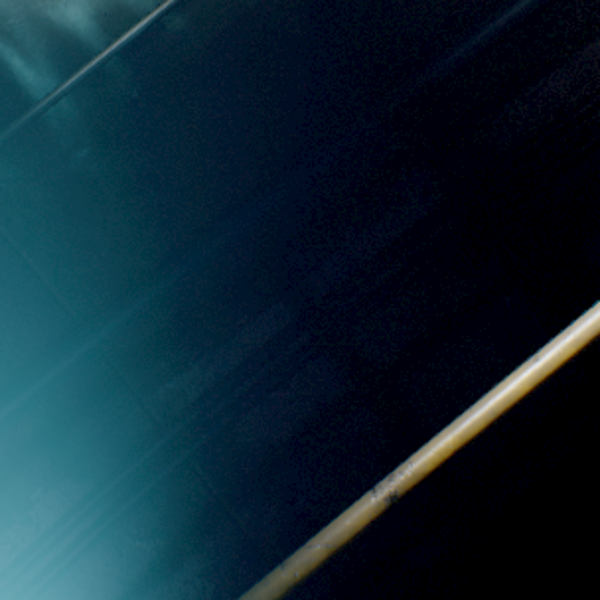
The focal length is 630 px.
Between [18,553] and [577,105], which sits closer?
[18,553]

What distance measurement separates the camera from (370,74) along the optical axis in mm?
2490

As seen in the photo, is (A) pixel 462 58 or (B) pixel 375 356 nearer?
(A) pixel 462 58

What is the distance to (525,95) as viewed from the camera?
8.52ft

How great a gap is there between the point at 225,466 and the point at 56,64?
67.6 inches

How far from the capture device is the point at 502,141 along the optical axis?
2645 millimetres

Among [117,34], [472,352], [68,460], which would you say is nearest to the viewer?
[117,34]

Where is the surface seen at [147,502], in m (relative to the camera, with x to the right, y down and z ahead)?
(-0.62, 0.77, 2.59)

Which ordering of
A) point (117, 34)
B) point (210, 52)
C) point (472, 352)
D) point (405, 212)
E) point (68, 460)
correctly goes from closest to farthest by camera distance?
point (117, 34), point (210, 52), point (68, 460), point (405, 212), point (472, 352)

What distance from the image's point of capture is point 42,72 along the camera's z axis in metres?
2.07

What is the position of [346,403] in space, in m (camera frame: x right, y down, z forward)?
(0.17, 0.40, 2.76)

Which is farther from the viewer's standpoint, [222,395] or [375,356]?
[375,356]

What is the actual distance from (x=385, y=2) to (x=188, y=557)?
2.31m

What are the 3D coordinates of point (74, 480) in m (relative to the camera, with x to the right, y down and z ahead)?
(-0.87, 0.68, 2.46)

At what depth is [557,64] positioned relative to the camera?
2.57m

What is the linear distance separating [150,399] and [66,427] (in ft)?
1.12

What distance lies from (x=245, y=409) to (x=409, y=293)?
0.81 meters

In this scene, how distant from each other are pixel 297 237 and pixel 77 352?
0.96 meters

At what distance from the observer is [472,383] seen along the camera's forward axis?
286 centimetres

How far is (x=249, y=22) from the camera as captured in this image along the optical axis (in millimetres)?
2285

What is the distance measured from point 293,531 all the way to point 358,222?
1288 millimetres

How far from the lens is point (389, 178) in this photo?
8.57ft

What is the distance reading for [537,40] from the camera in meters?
2.53
